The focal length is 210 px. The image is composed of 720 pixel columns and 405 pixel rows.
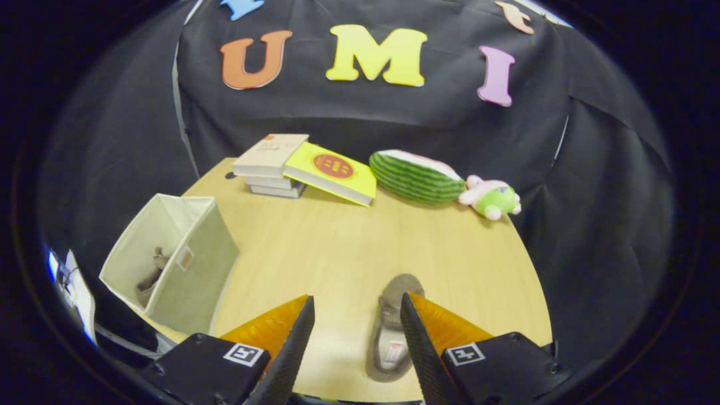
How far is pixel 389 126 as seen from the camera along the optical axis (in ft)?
2.429

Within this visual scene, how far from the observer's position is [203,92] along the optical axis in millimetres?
625

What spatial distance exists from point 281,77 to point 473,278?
936 mm

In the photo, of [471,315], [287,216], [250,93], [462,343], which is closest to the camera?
[462,343]

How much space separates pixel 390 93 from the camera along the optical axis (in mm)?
655

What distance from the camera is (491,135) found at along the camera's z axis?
2.331 feet

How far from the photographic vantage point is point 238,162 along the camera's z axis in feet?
1.805

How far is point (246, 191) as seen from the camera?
2.190 ft

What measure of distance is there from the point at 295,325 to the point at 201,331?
1.134 ft

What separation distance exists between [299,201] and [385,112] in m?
0.468

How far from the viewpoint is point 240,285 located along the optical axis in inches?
14.05

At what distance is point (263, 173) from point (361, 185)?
28.3 centimetres

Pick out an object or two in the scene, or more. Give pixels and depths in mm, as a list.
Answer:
- cream fabric storage box (191, 272): 257 mm
- small green-and-pink plush toy (493, 199): 539 mm
- pale insole (390, 335): 246 mm
- green striped plush watermelon slice (415, 179): 582 mm
- red circle (332, 172): 594 mm
- pale wooden tabletop (337, 248): 472 mm

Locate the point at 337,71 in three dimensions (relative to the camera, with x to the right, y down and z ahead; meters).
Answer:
(-0.076, -0.532, 0.610)

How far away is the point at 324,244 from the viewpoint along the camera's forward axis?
484 mm

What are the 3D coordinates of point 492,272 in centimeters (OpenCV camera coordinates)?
(31.6, 18.6, 40.8)

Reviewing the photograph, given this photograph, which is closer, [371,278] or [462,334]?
[462,334]

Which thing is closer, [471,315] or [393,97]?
[471,315]
